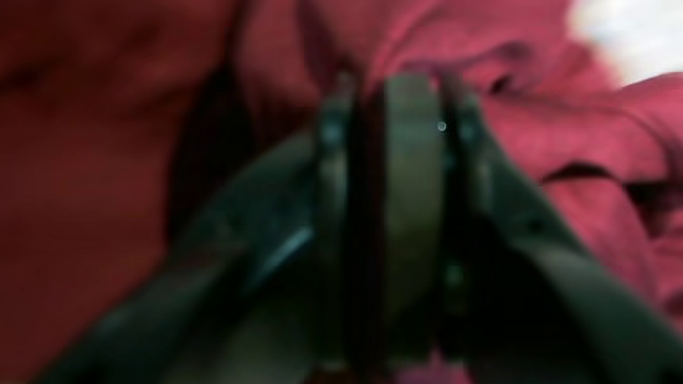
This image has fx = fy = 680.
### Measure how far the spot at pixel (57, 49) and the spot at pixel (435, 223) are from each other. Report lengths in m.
Around 0.156 m.

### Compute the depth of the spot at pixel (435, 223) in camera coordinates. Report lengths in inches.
3.8 in, roughly.

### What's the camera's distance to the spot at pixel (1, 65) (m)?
Roughly 0.204 m from the viewpoint.

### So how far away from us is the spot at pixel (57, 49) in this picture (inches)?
It's roughly 8.2 in from the lens.

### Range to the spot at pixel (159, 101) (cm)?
It's about 21.7 cm away.

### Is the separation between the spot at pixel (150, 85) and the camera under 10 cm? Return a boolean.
False

